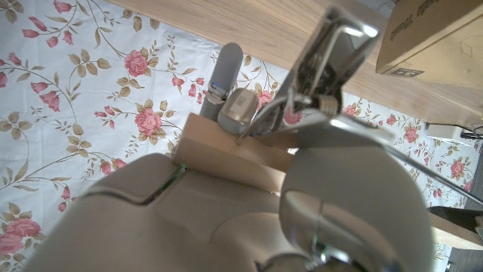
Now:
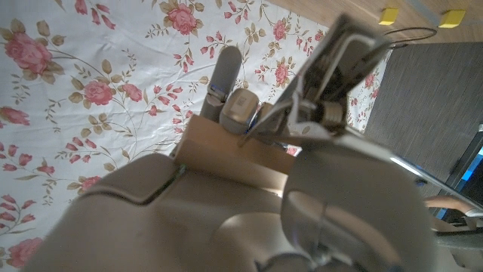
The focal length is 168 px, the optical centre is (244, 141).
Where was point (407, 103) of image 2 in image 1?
out of view
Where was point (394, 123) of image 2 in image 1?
out of view
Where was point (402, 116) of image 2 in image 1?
out of view
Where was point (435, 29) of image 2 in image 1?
out of view
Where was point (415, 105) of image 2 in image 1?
out of view
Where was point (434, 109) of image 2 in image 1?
out of view
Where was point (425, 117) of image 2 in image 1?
out of view
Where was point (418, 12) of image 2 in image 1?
out of view
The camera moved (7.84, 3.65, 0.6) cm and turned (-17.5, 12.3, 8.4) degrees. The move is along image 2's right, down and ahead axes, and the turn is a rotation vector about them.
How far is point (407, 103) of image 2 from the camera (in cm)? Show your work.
In image 1: out of view, so can't triangulate
Depth by eye ~ 168.9 cm
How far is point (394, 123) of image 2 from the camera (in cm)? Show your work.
In image 1: out of view, so can't triangulate
Depth by eye ~ 179.6 cm
